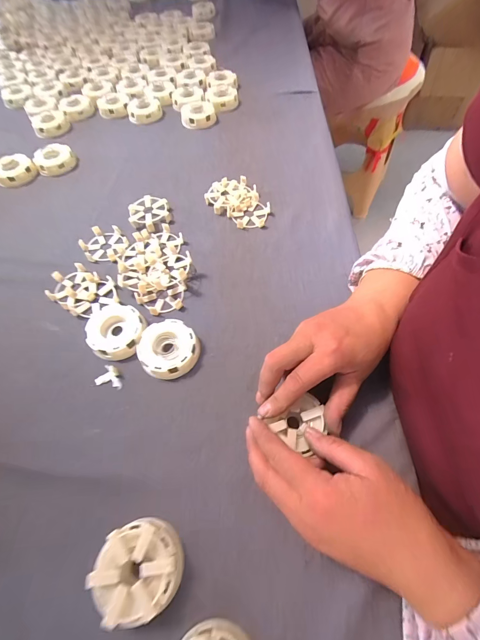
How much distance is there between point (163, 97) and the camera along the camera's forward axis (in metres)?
0.653

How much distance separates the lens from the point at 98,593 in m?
0.232

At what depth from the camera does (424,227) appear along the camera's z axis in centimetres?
34.4

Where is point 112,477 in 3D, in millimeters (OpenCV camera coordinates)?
(-120, 148, 290)

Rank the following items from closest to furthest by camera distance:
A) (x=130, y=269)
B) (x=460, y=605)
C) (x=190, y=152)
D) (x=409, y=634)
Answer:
(x=460, y=605), (x=409, y=634), (x=130, y=269), (x=190, y=152)

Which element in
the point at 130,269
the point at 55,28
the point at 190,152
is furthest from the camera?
the point at 55,28

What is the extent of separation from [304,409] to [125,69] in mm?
868

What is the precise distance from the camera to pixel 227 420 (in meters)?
0.317

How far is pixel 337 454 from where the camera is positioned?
9.94 inches

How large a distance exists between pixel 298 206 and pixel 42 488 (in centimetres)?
47.9

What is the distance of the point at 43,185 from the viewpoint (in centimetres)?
54.2

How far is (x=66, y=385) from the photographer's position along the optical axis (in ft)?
1.136

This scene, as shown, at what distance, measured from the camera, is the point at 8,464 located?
0.986 ft

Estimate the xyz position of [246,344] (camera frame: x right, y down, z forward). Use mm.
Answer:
(8, 28, 356)

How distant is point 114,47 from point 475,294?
1062 mm

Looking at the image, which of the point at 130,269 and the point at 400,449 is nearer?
the point at 400,449

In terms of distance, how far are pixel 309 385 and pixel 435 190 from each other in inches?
10.91

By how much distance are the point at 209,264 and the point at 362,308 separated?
0.696 feet

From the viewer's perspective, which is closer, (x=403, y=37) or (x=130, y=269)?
(x=130, y=269)

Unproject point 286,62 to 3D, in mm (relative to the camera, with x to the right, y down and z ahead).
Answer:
(130, -718, 863)

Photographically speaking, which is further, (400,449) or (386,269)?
(386,269)

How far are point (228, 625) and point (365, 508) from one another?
14.4 centimetres

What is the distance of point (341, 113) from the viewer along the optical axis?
3.464 feet
